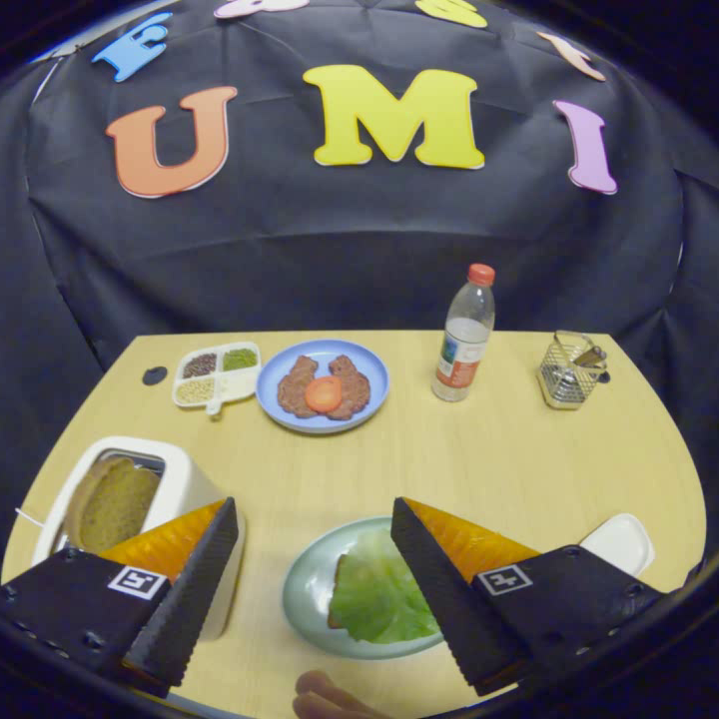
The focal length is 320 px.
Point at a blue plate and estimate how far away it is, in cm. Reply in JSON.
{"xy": [321, 351], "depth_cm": 56.9}
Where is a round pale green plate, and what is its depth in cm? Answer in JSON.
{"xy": [312, 575], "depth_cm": 25.9}
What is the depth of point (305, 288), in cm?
71.5
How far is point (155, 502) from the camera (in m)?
0.19
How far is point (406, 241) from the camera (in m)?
0.63
